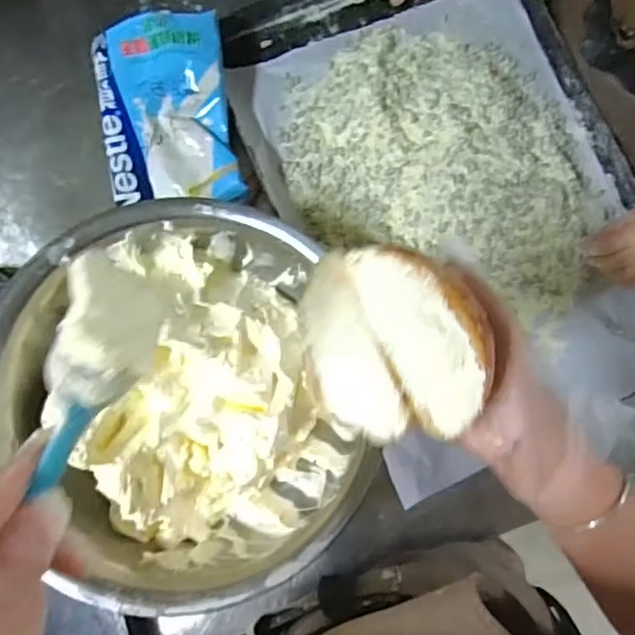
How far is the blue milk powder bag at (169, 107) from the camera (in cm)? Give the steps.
Endpoints: (149, 11), (182, 196)
Actual size ≈ 21.0 cm
Apparent size = sqrt((182 - 149)^2 + (196 - 11)^2) = 188 px
Focal length ≈ 540 px
Distance = focal length * actual size / apparent size = 540 * 21.0 / 188 = 60.3 cm
